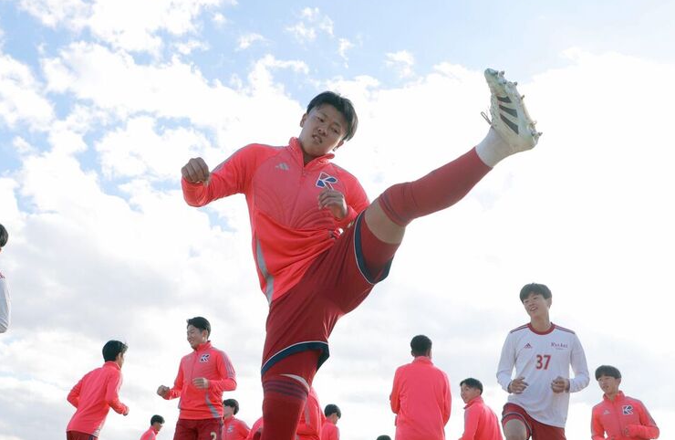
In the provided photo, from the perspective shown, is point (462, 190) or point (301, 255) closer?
point (462, 190)

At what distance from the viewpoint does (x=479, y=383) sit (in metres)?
10.7

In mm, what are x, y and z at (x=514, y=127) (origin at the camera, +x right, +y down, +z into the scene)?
(762, -400, 3051)

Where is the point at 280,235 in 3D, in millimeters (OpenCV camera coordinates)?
(-314, 83, 3930)

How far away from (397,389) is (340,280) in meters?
6.06

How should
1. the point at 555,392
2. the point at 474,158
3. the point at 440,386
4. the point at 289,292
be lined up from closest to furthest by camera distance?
the point at 474,158
the point at 289,292
the point at 555,392
the point at 440,386

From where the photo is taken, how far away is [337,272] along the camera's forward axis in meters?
3.57

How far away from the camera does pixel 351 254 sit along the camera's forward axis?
3.50 metres

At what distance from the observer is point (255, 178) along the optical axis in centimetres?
421

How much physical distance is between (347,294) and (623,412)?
26.7 ft

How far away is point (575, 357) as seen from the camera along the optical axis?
7.73m

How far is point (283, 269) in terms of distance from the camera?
388 centimetres

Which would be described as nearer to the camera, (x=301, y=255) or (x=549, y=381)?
(x=301, y=255)

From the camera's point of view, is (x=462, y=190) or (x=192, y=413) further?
(x=192, y=413)

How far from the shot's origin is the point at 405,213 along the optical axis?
10.6ft

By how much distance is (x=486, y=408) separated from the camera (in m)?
10.2

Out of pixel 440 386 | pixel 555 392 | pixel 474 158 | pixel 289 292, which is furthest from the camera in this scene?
pixel 440 386

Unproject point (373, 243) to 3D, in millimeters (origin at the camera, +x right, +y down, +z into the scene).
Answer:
(172, 111, 3390)

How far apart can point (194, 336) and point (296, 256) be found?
737cm

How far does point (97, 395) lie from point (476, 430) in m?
5.49

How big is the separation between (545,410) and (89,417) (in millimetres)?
6578

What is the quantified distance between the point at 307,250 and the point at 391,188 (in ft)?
2.55

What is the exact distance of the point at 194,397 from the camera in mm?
10083
